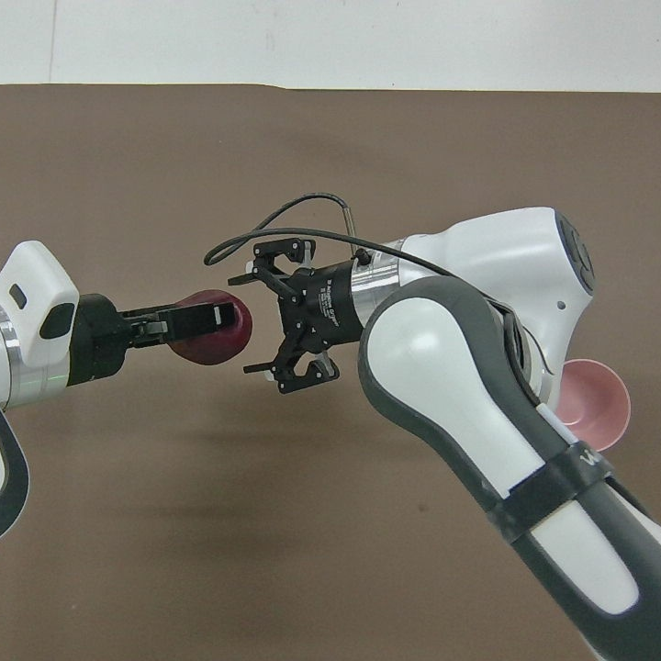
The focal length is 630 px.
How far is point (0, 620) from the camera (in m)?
0.815
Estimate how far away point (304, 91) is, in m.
0.933
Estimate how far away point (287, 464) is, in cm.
85.5
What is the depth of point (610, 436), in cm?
82.8
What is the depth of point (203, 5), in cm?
95.5
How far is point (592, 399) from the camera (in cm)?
86.0
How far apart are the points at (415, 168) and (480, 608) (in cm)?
61.2
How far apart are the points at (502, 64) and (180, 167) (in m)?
0.503
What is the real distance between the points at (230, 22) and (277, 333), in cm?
48.1
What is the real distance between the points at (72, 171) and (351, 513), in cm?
62.3
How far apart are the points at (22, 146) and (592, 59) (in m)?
0.854
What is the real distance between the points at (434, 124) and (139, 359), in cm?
54.6
